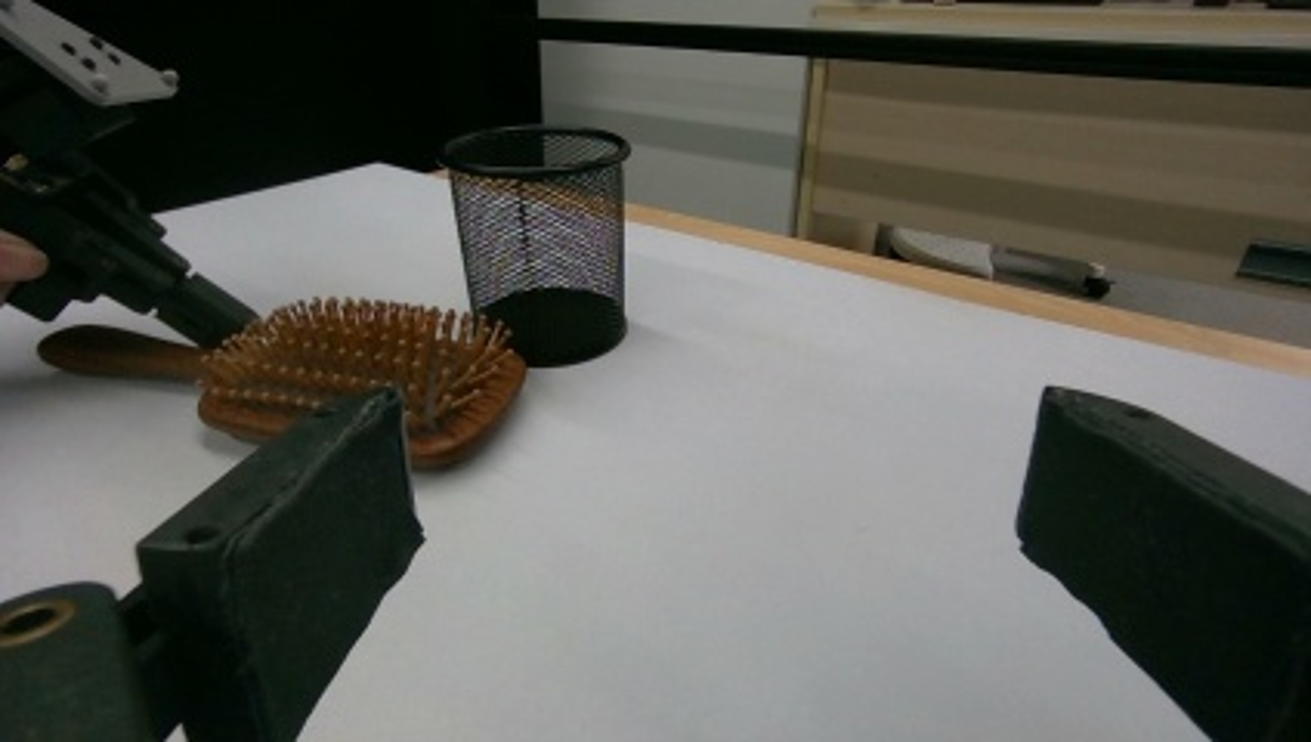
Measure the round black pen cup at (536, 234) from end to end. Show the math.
Physical size ≈ 12.9 cm
Endpoints: (536, 125), (536, 366)
Apparent size = 366 - 125 = 241 px
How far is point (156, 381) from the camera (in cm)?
31.8
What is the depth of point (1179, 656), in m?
0.07
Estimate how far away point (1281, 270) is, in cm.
111.1
